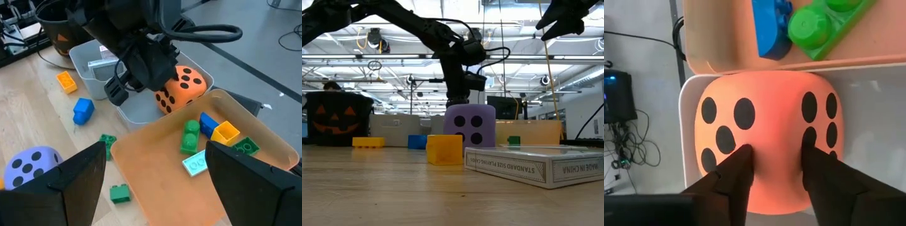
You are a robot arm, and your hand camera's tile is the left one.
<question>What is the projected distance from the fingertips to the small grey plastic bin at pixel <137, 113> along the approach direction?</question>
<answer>34.7 centimeters</answer>
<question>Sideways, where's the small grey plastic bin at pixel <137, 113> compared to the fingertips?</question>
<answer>left by 0.5 centimeters</answer>
